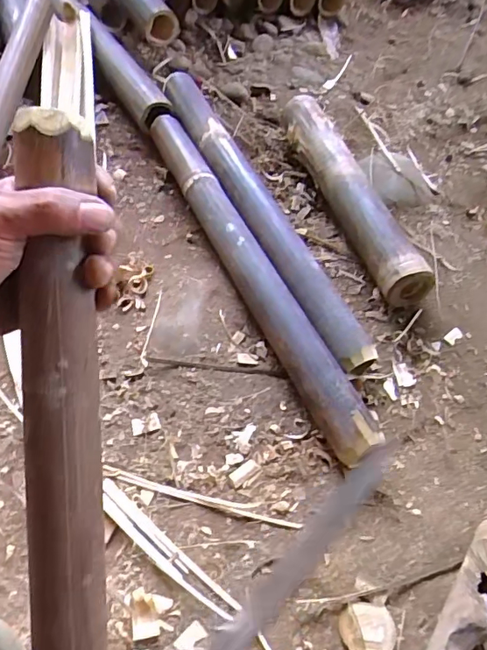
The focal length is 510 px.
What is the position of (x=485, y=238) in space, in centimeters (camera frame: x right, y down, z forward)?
(35.2, -12.5, 73.8)

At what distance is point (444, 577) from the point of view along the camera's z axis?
453 millimetres

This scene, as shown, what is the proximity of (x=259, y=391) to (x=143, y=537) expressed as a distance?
18.8 centimetres

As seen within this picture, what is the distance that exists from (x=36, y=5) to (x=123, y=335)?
0.571 meters

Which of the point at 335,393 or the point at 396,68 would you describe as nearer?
the point at 335,393

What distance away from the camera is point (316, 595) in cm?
43.5

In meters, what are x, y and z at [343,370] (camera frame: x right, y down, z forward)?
(0.108, 0.049, 0.544)

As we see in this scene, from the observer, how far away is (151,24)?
847 millimetres

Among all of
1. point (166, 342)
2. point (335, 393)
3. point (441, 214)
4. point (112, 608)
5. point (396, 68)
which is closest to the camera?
point (112, 608)

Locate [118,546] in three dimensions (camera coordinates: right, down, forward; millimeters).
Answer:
(-111, 197, 451)

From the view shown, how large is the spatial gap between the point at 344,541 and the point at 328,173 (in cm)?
48.1

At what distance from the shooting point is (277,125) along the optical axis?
0.834 meters

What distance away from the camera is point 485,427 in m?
0.546

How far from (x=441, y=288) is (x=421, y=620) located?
1.262 ft

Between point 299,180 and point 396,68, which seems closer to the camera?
point 299,180

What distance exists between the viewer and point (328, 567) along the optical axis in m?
0.450

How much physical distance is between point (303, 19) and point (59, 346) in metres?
1.041

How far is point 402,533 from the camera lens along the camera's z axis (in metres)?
0.477

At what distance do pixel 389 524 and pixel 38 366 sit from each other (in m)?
0.362

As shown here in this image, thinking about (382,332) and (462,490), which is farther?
(382,332)

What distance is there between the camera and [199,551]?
45.3cm

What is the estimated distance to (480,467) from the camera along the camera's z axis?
1.705 feet

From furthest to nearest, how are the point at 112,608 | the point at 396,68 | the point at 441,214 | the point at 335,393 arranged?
1. the point at 396,68
2. the point at 441,214
3. the point at 335,393
4. the point at 112,608
